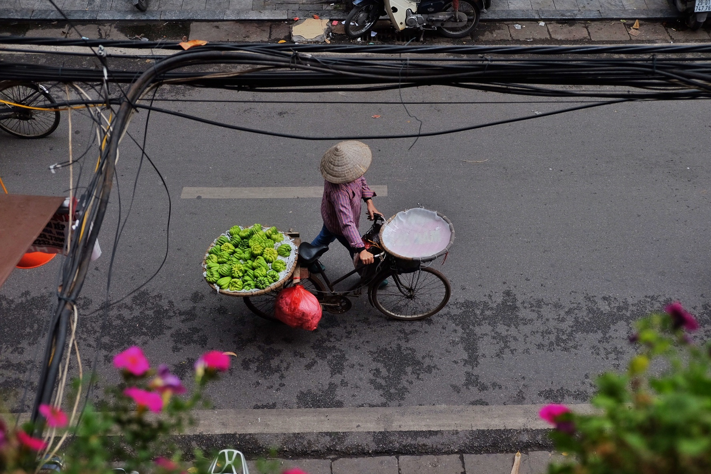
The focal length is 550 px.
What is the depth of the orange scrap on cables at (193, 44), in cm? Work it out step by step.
Opposite edges: (180, 46), (207, 41)
Actual span ≈ 14.9 cm
Apparent span = √((207 − 180)² + (46 − 41)²) = 27 px
Distance = focal length × actual span / apparent span = 550 × 14.9 / 27 = 303.5 cm
